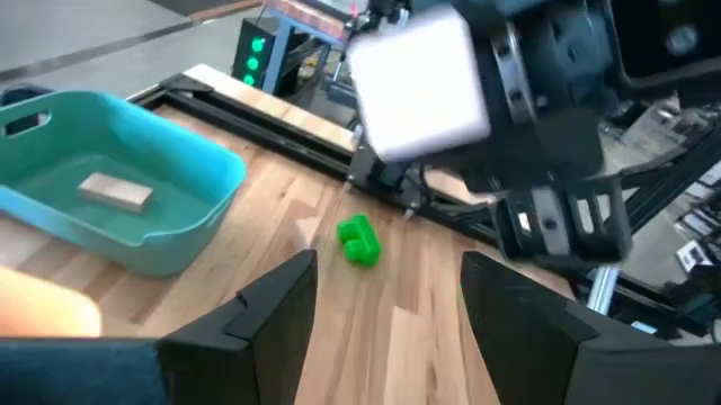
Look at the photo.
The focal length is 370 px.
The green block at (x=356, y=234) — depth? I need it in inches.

18 inches

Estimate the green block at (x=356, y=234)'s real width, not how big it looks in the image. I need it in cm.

5 centimetres

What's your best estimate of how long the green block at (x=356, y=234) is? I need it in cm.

7 centimetres

